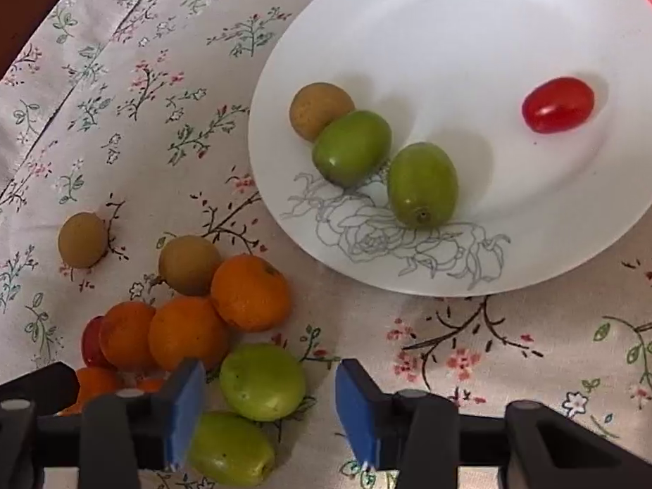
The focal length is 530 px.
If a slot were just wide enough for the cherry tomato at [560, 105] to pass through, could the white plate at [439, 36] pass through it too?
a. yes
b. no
b
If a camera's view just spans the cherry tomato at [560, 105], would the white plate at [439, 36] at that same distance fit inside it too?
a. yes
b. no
b
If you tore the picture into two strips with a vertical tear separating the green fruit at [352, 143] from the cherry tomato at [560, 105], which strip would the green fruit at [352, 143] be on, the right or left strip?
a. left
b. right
a
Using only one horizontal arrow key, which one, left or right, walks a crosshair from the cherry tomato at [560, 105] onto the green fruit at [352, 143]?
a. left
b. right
a
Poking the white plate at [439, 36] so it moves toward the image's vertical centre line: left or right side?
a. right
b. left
a
